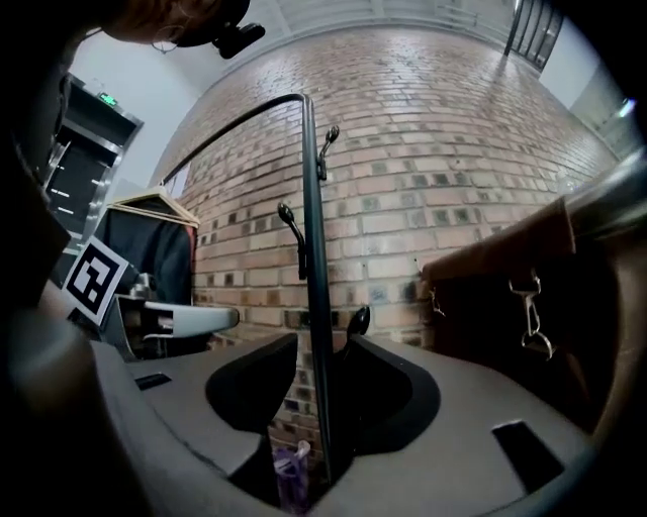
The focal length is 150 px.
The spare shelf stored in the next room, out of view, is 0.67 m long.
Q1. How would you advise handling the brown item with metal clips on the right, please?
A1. Hold it firmly by its body rather than pulling on the metal clips, so they don't get strained.

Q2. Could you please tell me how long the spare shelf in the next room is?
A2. The spare shelf in the next room is 0.67 m long.

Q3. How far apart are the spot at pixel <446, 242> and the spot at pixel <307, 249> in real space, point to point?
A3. 37.8 centimetres

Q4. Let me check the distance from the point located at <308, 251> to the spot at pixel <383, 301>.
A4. 27.4 centimetres

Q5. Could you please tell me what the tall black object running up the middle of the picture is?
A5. It is a black metal pole that bends over at the top and has small rounded hooks or knobs on it.

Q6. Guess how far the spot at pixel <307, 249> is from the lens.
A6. 18.3 centimetres

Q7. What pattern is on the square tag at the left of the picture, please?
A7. A black-and-white blocky marker pattern.

